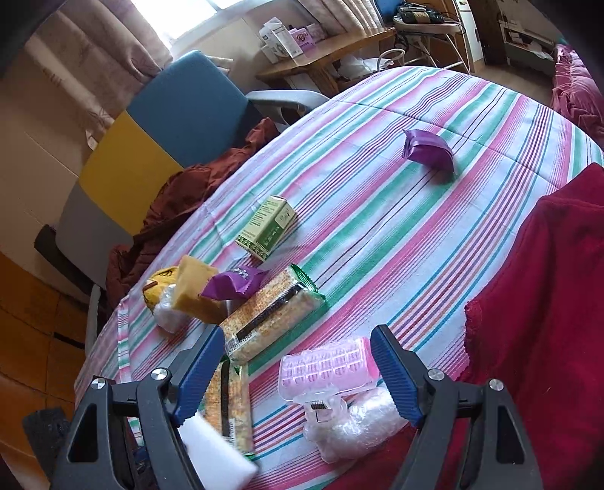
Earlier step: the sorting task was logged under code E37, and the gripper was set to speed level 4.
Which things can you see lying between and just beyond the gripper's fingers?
Purple packets, a small box, clear-wrapped snack packs, a pink cylinder, crumpled clear plastic, a yellow packet
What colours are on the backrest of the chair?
The backrest is blue, yellow and grey.
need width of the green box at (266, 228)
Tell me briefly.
4.3 centimeters wide.
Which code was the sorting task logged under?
The sorting task was logged under code E37.
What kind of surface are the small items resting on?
They are on a surface covered with a striped cloth.
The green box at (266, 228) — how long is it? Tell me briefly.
That's around 7.1 centimeters.
